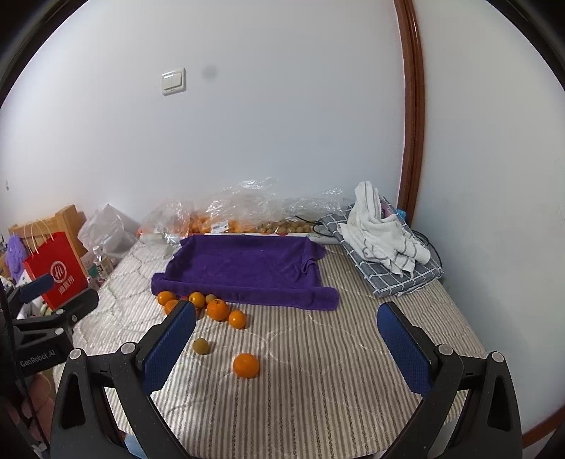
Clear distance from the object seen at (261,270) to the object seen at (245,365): 12.8 centimetres
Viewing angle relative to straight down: 63 deg
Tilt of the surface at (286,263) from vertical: 86 deg
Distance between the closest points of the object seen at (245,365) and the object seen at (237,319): 7.1 centimetres
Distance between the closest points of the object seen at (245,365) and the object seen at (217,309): 9.8 centimetres
